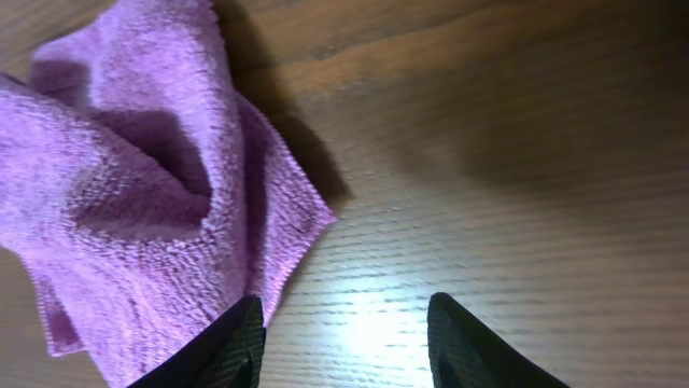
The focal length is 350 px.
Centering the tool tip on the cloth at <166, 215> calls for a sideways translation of 7.7 centimetres to the left.
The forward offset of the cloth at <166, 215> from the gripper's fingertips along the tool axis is 6.2 centimetres.
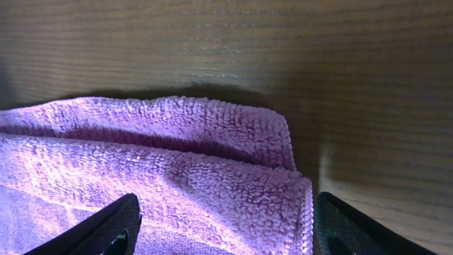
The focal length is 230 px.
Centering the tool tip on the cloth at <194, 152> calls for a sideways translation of 1.6 centimetres to the left.
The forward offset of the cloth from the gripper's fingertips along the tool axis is 3.5 centimetres.
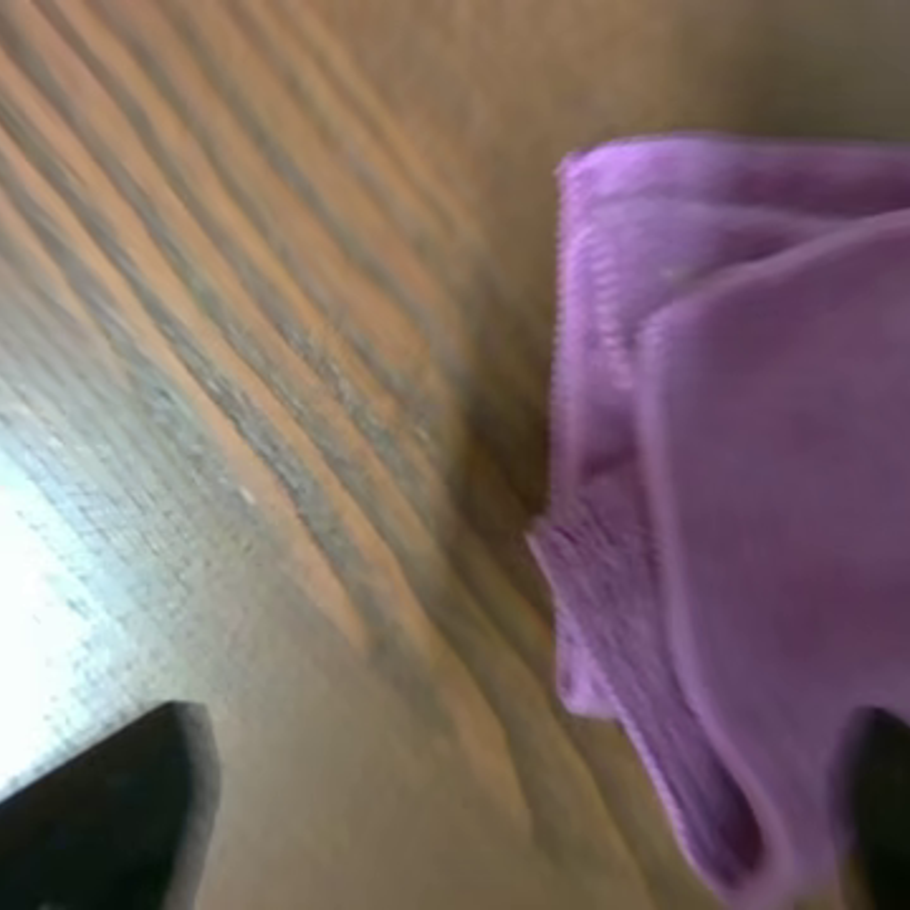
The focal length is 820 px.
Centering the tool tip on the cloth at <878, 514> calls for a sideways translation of 7.7 centimetres to the right.
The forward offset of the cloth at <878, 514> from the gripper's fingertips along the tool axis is 8.0 centimetres.
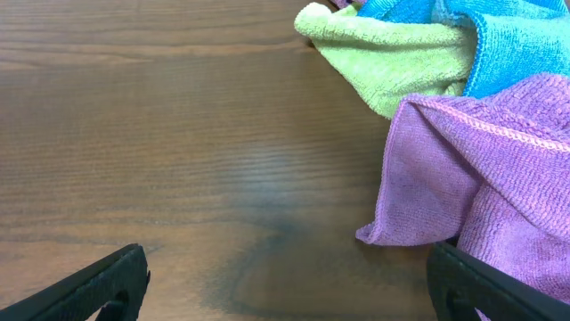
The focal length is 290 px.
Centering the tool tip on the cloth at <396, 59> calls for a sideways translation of 8.6 centimetres to the right.
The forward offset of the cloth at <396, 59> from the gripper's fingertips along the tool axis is 16.0 centimetres.
